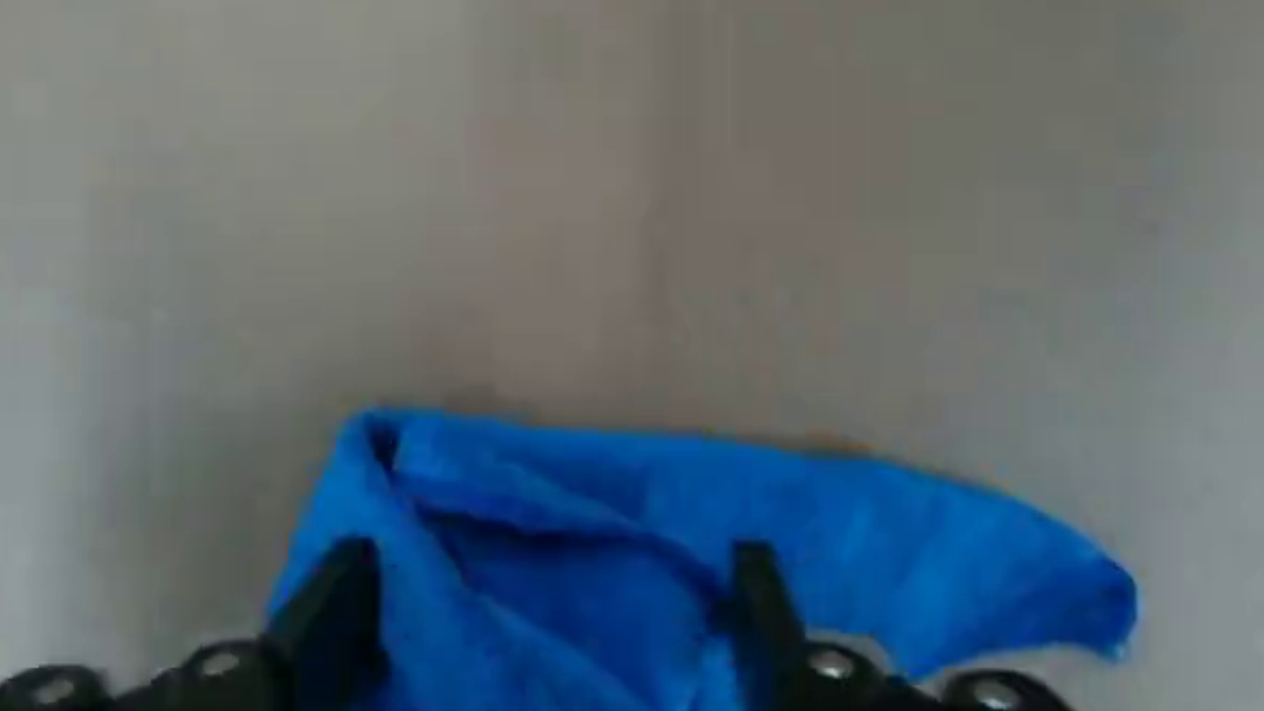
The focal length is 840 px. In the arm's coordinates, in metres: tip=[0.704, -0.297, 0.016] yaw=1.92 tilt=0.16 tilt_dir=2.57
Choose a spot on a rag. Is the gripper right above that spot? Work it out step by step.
Rag: pixel (621, 602)
Going straight down, the gripper lands at: (558, 571)
Offset right in the picture ≈ 0.012 m
Offset up in the picture ≈ -0.005 m
Picture right, in the arm's axes = (cos(yaw), sin(yaw)) = (cos(1.92), sin(1.92)) = (-0.342, 0.940)
Picture up, in the arm's axes = (-sin(yaw), cos(yaw)) = (-0.940, -0.342)
Move = offset right · picture right + offset up · picture up = 0.012 · (-0.342, 0.940) + (-0.005) · (-0.940, -0.342) = (0.001, 0.013) m
Goal = tip + move = (0.704, -0.297) + (0.001, 0.013) = (0.705, -0.284) m
Length of the move = √(0.001² + 0.013²) = 0.013 m
Lined up (within 0.02 m)? 0.013 < 0.02, so yes
